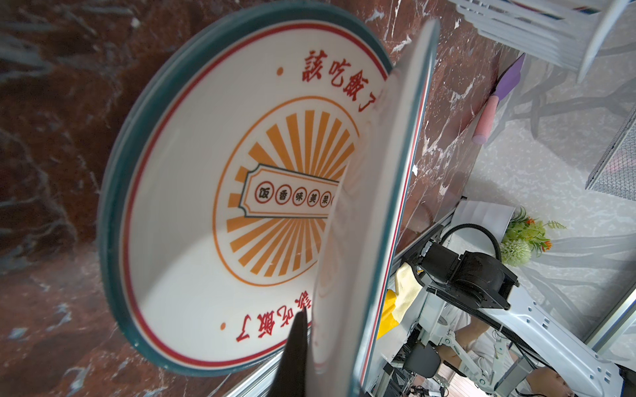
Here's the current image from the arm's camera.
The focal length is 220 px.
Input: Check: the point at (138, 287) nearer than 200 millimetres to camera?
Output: Yes.
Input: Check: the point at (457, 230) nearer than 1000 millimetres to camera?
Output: Yes.
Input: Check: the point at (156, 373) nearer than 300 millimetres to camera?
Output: Yes.
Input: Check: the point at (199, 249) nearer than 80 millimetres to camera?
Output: No.
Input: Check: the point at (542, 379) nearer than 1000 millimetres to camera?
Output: Yes.
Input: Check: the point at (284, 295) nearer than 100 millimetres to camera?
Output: No.
